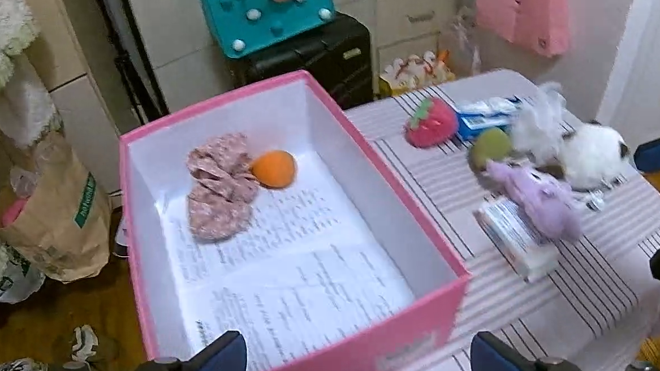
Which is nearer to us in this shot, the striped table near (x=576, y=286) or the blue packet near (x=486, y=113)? the striped table
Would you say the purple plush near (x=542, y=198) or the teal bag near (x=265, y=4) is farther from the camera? the teal bag
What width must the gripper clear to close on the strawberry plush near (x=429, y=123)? 5.1 centimeters
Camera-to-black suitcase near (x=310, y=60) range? 95.1 centimeters
